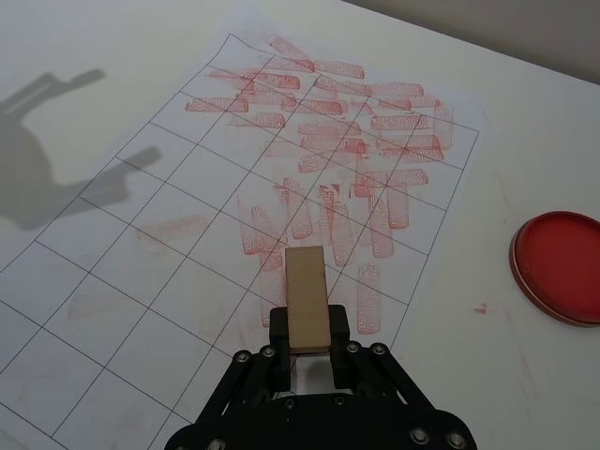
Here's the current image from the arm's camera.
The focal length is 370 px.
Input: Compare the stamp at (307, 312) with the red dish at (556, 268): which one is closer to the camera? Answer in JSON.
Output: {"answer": "stamp"}
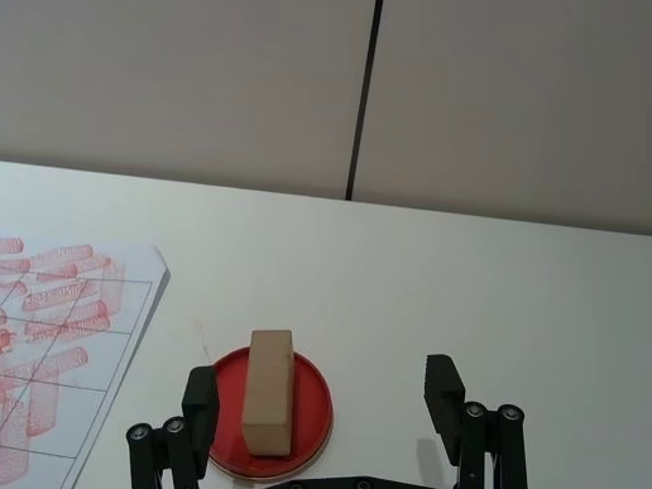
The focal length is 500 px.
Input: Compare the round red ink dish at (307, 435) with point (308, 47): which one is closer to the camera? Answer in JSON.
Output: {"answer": "round red ink dish at (307, 435)"}
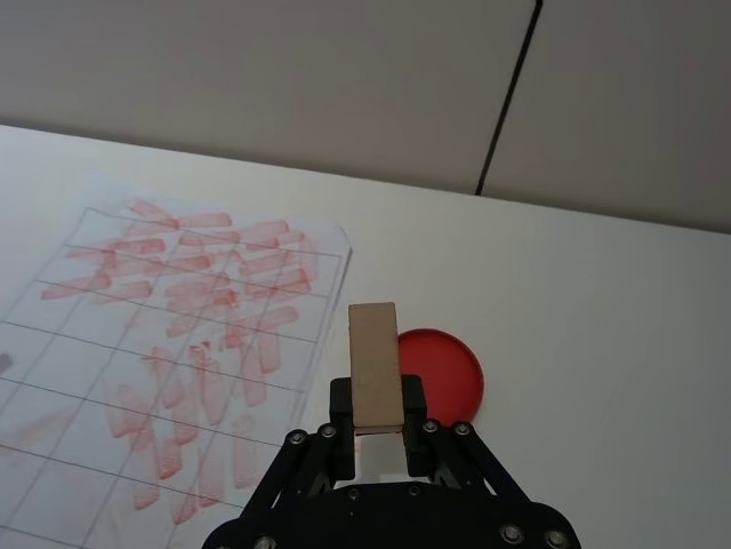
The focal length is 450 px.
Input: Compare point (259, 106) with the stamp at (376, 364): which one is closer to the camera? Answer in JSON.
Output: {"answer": "stamp at (376, 364)"}
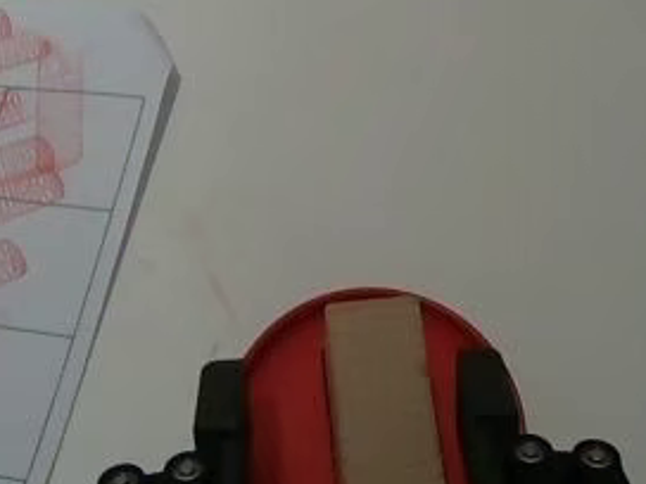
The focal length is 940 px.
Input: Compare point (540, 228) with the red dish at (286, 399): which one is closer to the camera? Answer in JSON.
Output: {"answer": "red dish at (286, 399)"}
